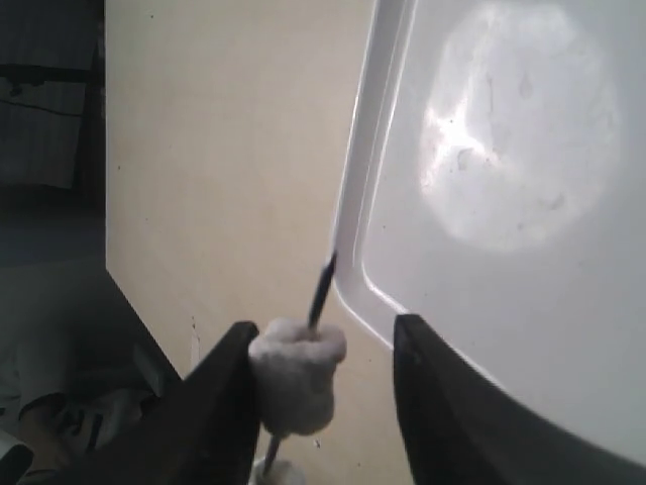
The spot at pixel column 453, row 103 and the spot at pixel column 78, row 79 differ in depth, and the closer of them is the spot at pixel column 453, row 103.
Seen from the camera, the spot at pixel column 60, row 263 lies at a depth of 111.7 centimeters.
From the viewpoint of this photo, the spot at pixel column 16, row 216 is 134.0 centimeters away.
In the real scene, the spot at pixel column 427, row 262 and the spot at pixel column 338, row 34 are separated by 13.2 centimeters, point to point.
The spot at pixel column 431, row 258 appears at a camera distance of 21.5 centimeters.
The spot at pixel column 427, row 262 has a depth from the camera of 21.8 centimeters.
